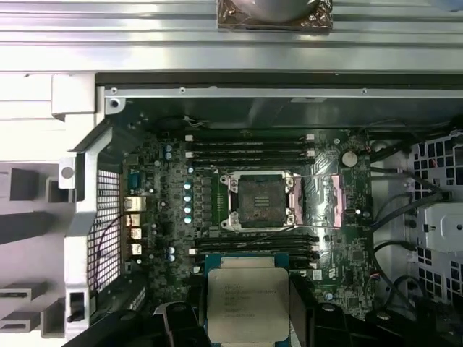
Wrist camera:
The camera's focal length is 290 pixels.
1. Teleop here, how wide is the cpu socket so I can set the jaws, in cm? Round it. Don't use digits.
nine centimetres
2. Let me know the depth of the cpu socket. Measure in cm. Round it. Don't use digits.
thirty-six centimetres
